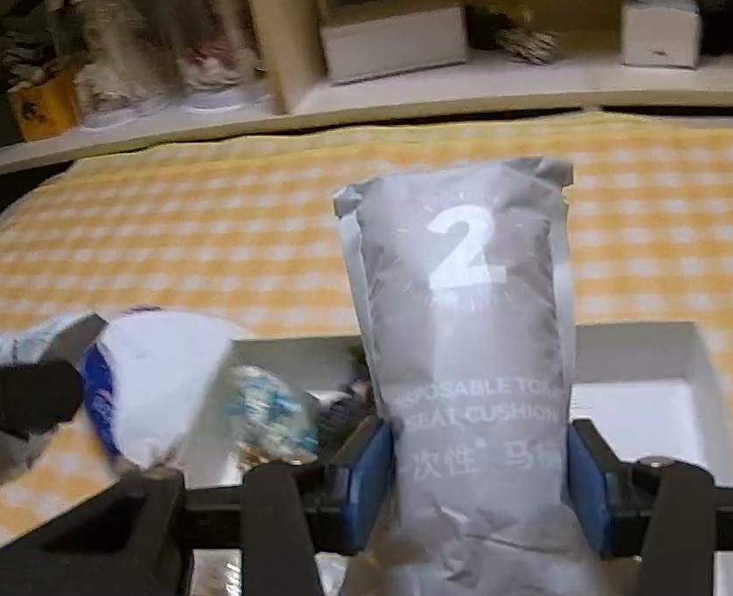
**Point to the white tray, then give the depth in inches.**
(697, 366), 14 in

**Which object has the greater depth, the spot at (313, 588) or the checked yellow bedspread at (688, 235)?**
checked yellow bedspread at (688, 235)

**Give a pixel on the tall grey pouch, and its distance along the optical axis in inches.**
(470, 349), 5 in

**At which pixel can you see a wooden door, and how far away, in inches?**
not found

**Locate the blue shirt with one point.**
blue shirt not found

